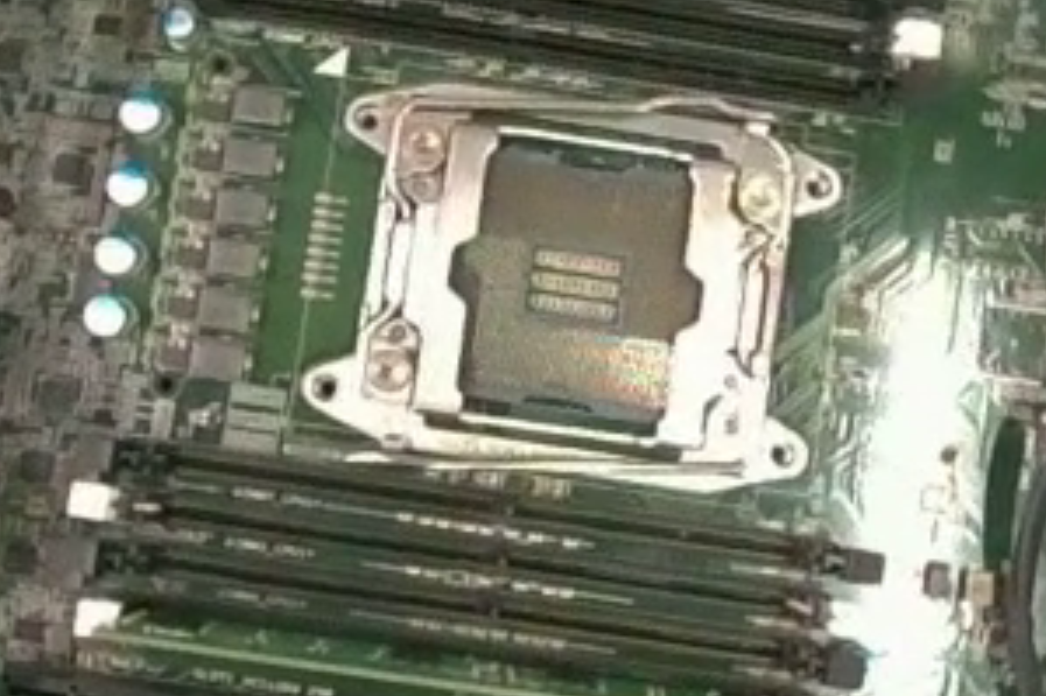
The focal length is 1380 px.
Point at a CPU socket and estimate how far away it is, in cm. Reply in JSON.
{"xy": [575, 260], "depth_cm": 28.3}
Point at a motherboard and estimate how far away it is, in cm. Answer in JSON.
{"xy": [421, 313], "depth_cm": 27.7}
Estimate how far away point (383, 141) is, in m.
0.285
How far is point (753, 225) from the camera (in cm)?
28.3
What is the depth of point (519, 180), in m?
0.284
